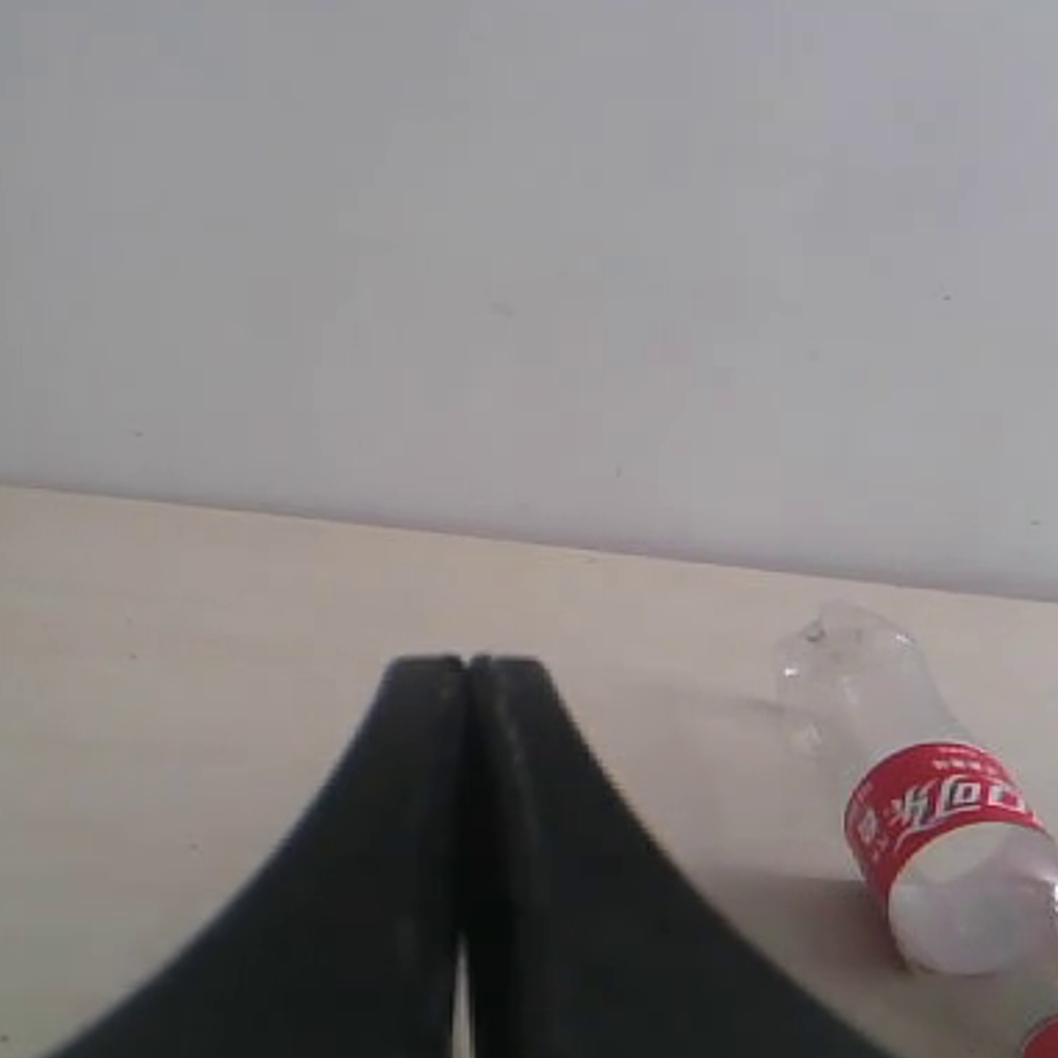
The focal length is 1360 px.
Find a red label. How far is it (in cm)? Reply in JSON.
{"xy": [934, 790], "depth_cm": 45.6}
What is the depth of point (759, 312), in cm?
69.5
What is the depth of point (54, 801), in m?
0.47
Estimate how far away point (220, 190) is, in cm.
64.5
